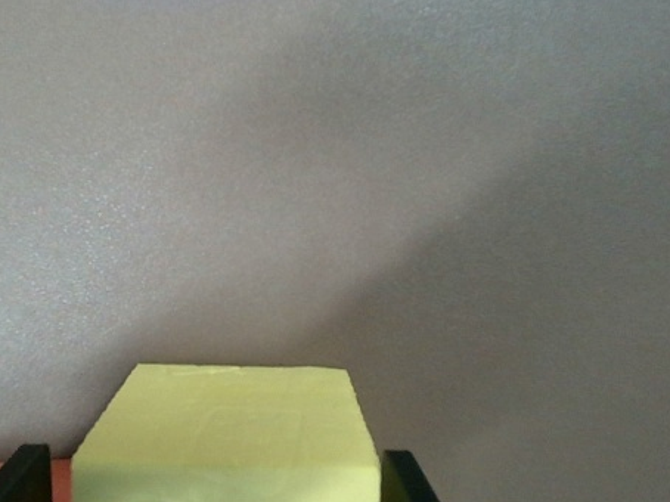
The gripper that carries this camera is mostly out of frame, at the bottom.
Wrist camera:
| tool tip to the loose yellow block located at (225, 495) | 0.050 m |
